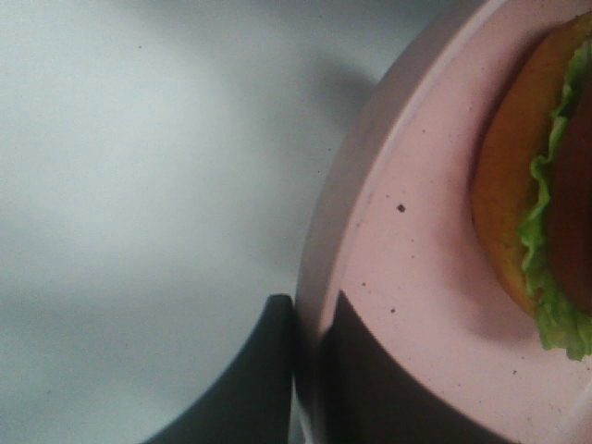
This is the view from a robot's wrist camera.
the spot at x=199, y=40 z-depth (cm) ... 18.9
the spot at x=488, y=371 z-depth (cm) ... 16.1
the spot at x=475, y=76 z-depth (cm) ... 13.0
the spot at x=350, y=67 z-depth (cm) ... 24.4
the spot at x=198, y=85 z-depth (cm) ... 19.2
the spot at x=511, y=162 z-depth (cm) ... 13.8
